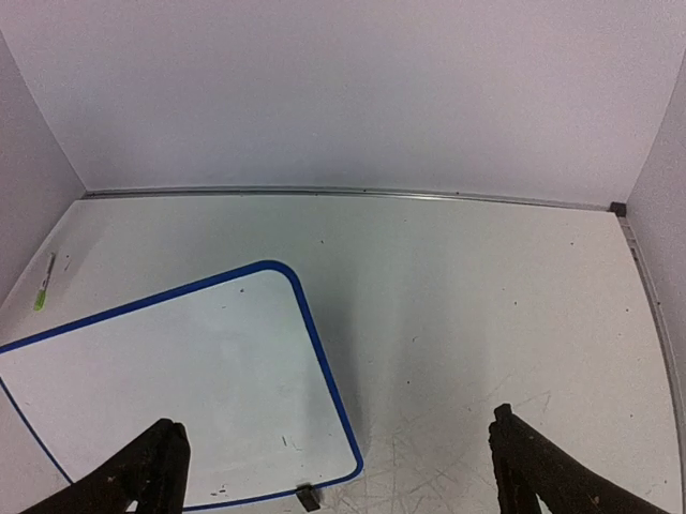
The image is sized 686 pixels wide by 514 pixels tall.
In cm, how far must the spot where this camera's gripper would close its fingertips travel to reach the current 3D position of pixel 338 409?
18.6

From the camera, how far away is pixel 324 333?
424mm

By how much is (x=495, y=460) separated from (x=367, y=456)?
0.896 ft

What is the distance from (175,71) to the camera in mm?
490

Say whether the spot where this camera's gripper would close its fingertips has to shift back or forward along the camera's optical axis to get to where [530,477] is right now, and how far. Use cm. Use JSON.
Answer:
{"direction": "back", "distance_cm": 2.5}

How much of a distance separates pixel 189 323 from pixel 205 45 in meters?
0.420

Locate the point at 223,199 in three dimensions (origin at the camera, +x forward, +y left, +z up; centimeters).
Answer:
(61.8, 19.5, 9.9)

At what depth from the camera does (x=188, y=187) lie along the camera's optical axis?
0.678 meters

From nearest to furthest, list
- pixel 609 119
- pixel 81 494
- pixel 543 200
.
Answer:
pixel 81 494 < pixel 609 119 < pixel 543 200

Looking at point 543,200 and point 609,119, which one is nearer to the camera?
point 609,119

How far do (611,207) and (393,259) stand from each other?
403 millimetres

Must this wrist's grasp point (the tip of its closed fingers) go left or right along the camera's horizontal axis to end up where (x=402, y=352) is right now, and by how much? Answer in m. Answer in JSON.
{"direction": "right", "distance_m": 0.071}

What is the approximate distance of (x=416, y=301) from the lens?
0.435 meters

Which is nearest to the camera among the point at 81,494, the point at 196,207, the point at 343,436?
the point at 81,494

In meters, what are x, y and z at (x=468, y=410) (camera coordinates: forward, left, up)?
(0.338, -0.136, -0.158)

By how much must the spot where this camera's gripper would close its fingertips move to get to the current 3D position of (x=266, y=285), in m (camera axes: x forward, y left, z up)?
(0.145, 0.048, 0.032)

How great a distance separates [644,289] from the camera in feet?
1.265

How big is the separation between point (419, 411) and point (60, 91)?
32.36 inches

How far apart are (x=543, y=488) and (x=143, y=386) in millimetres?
271

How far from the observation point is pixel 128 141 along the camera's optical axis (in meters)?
0.620

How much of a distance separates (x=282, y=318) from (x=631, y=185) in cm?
58.7

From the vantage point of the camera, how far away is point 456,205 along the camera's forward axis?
1.759 feet

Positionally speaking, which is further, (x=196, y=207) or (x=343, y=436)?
(x=196, y=207)

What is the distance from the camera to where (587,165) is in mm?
466

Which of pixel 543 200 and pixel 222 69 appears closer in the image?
pixel 222 69

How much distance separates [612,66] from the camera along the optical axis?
340 mm

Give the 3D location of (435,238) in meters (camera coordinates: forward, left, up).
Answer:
(0.498, -0.138, 0.025)
